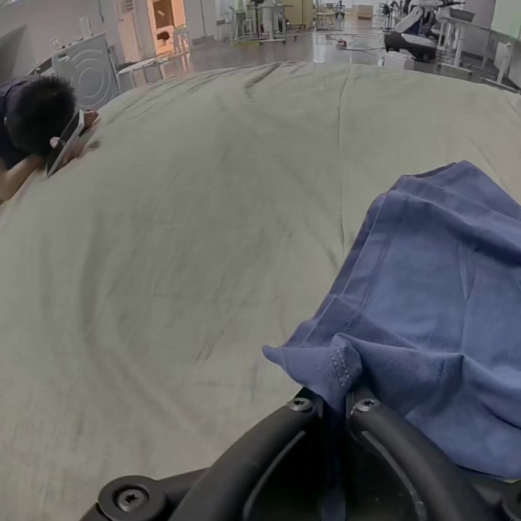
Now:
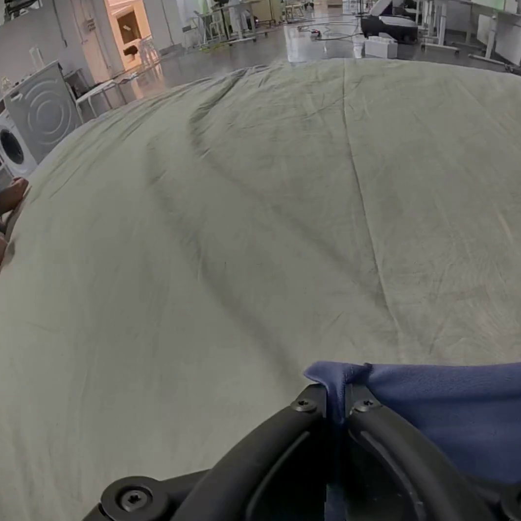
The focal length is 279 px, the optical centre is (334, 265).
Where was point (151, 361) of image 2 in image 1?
[225, 164]
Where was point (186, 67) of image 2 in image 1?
[215, 59]
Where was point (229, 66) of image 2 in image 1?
[258, 62]
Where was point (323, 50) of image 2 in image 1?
[348, 58]
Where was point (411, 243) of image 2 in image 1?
[362, 138]
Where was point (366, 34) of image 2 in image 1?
[387, 48]
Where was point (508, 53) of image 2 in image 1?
[519, 79]
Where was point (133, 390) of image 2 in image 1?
[212, 173]
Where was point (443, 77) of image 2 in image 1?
[422, 80]
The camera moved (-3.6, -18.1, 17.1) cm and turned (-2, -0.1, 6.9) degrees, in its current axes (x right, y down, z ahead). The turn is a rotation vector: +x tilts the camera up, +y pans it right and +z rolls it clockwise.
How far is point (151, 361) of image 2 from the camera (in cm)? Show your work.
Match in image 1: (225, 164)
Lens distortion: too large to triangulate
Depth ≈ 14.4 cm
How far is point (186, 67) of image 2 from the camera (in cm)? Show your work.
Match in image 1: (215, 59)
Lens distortion: too large to triangulate
Depth ≈ 303.0 cm
